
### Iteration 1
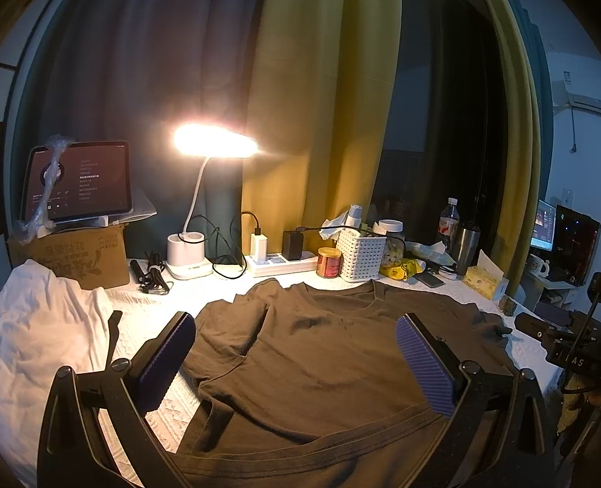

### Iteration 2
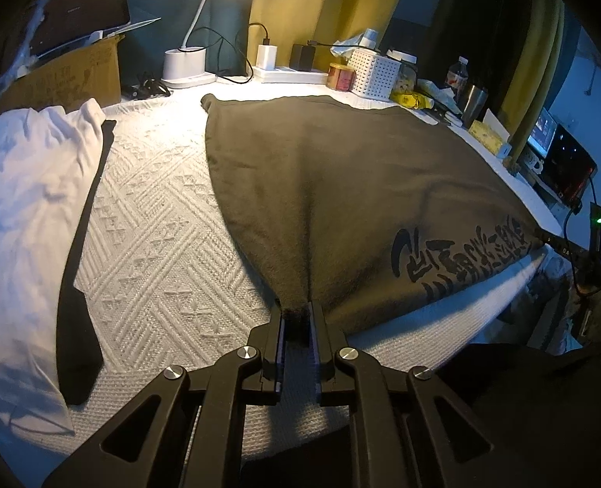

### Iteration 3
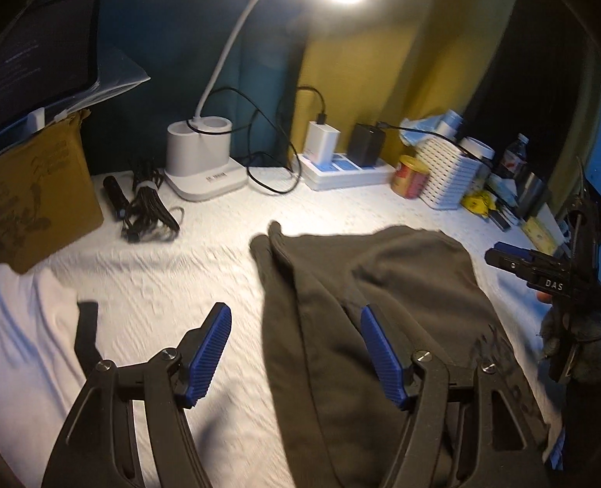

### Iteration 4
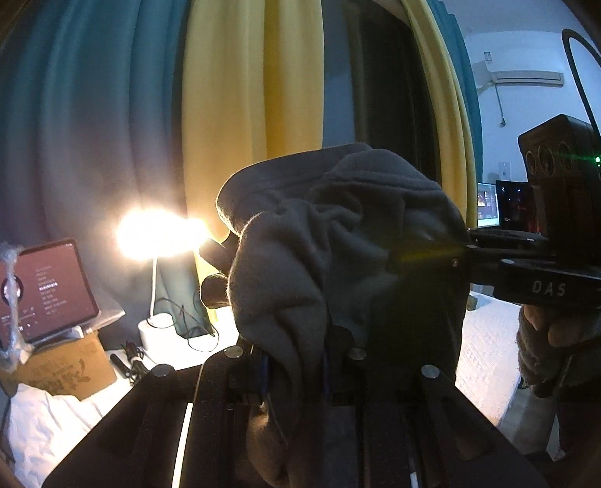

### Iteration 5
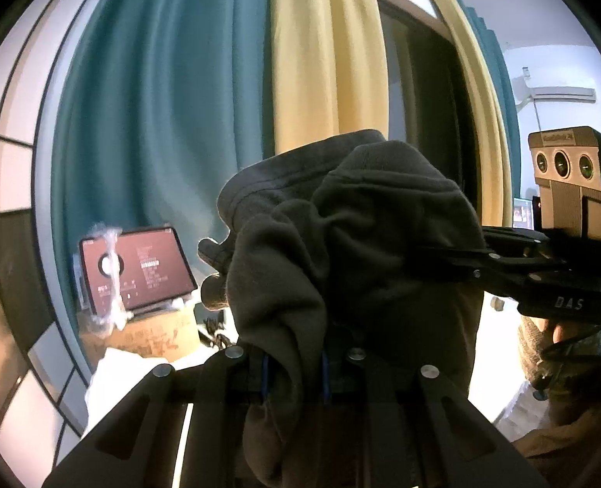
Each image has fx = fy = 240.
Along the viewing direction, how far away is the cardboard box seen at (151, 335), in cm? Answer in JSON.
{"result_cm": 35.0}

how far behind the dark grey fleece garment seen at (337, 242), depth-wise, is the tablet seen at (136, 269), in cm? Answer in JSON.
{"result_cm": 25.8}

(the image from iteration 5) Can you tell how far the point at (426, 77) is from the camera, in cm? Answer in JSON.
{"result_cm": 97.1}

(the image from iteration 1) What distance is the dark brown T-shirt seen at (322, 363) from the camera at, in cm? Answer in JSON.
{"result_cm": 29.9}

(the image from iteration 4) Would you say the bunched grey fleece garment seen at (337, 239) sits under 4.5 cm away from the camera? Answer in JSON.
{"result": false}

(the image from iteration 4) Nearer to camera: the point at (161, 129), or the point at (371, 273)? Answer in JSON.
{"result": "point at (371, 273)"}

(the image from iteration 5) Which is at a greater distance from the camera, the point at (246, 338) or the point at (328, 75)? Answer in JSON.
{"result": "point at (328, 75)"}

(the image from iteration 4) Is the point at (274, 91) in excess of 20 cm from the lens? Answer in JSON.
{"result": true}

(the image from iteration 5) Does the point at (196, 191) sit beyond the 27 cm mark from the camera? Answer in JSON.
{"result": true}

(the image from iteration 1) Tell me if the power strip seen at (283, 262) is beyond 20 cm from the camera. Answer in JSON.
{"result": true}

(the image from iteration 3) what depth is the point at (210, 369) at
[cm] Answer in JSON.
{"result_cm": 8.2}

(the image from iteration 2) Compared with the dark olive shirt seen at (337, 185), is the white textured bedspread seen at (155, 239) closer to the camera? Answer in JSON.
{"result": true}

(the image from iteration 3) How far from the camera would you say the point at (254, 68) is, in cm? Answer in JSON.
{"result_cm": 23.6}

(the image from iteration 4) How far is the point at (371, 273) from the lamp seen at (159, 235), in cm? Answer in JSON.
{"result_cm": 31.7}

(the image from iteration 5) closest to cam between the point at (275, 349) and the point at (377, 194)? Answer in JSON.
{"result": "point at (275, 349)"}

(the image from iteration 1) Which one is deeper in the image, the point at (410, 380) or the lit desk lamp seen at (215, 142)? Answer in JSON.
{"result": "lit desk lamp seen at (215, 142)"}

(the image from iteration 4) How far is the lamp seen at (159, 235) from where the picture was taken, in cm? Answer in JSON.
{"result_cm": 31.3}

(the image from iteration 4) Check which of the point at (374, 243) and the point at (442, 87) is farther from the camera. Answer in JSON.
{"result": "point at (442, 87)"}

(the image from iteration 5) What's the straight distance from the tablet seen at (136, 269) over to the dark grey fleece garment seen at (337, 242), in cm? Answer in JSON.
{"result_cm": 41.8}

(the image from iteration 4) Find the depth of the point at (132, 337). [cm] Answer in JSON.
{"result_cm": 41.1}

